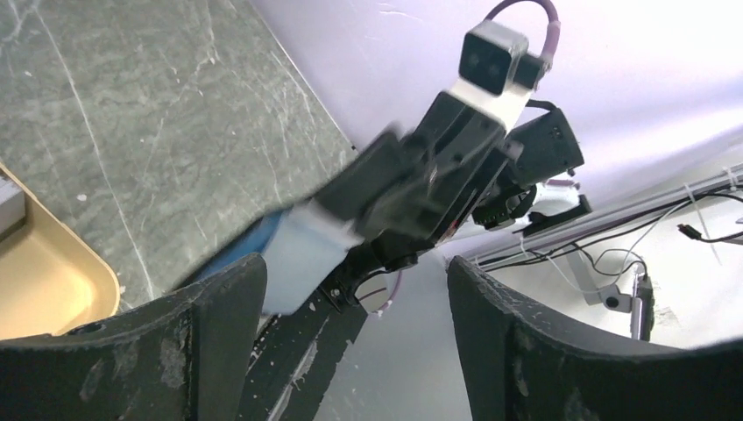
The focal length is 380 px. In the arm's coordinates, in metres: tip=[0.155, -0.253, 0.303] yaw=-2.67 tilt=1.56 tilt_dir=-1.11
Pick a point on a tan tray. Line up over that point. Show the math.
Tan tray: pixel (58, 281)
Spot straight below the gripper: (77, 380)
Gap right in the picture ≈ -0.046 m
Gap up in the picture ≈ 0.068 m
Picture right, in the arm's axes = (cos(yaw), sin(yaw)) = (cos(-2.67), sin(-2.67)) = (-0.891, -0.454)
Picture up, in the arm's axes = (-sin(yaw), cos(yaw)) = (0.454, -0.891)
Move = gap right × picture right + gap up × picture up = -0.046 × (-0.891, -0.454) + 0.068 × (0.454, -0.891) = (0.072, -0.040) m
New position = tip + move = (0.155, -0.253) + (0.072, -0.040) = (0.227, -0.293) m
Length of the move = √(0.072² + (-0.040)²) = 0.082 m
Lined up before moving (within 0.02 m)? 0.082 ≥ 0.02, so no
